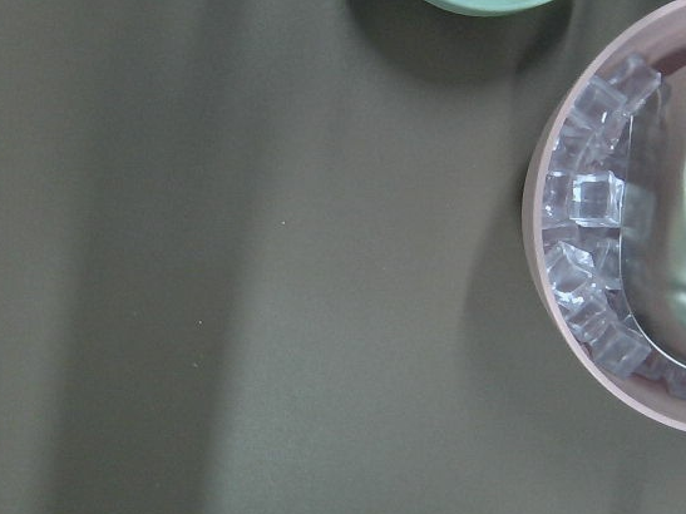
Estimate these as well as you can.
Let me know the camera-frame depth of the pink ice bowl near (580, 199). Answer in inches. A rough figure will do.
11
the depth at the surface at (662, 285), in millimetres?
262
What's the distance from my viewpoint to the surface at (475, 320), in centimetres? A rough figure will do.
34
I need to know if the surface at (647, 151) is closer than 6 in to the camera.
Nope
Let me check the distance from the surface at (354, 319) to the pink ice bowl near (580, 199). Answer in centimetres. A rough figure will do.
14
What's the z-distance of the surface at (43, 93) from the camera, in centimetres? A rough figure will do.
33
